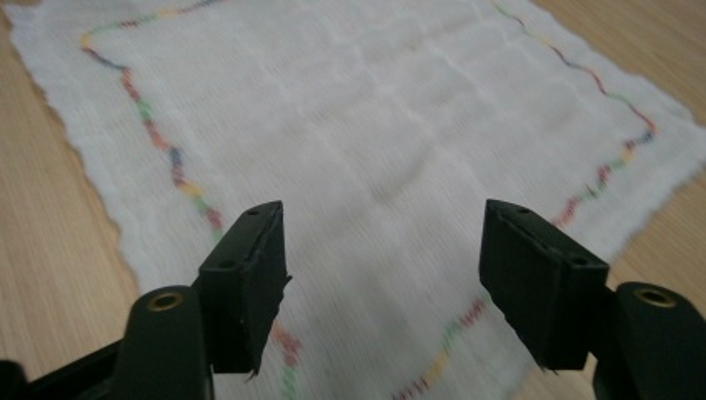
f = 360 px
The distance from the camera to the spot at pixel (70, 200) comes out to 13.9cm.
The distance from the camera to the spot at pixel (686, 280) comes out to 15.8cm.
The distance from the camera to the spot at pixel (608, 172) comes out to 18.3cm.
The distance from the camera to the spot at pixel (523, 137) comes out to 18.7cm.
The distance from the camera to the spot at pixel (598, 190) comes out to 17.6cm.
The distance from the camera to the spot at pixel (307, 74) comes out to 18.9cm.
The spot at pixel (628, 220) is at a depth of 17.0cm.
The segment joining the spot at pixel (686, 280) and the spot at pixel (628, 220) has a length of 3.2cm.
